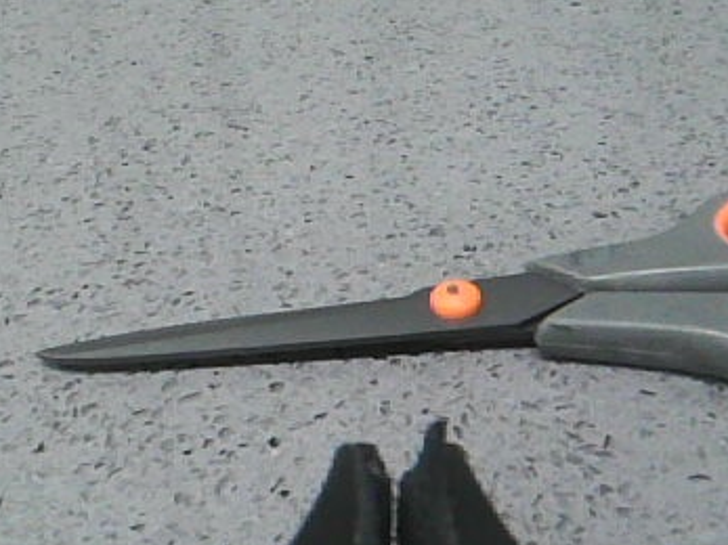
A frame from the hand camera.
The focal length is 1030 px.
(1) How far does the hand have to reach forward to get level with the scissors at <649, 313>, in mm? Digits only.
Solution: 78
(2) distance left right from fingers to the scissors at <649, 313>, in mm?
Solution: right by 49
